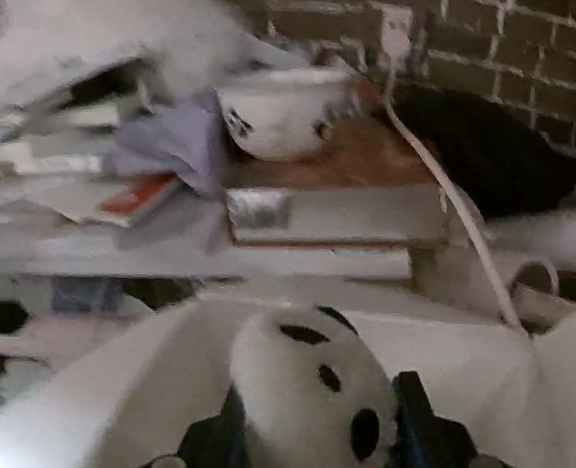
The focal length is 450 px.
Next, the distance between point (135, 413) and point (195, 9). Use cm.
41.6 centimetres
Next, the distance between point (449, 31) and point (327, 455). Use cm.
59.0 centimetres
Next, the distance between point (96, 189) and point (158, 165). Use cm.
6.4 centimetres
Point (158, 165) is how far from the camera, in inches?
14.5 inches
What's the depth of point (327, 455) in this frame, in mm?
92 millimetres
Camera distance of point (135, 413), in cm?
14.7 centimetres
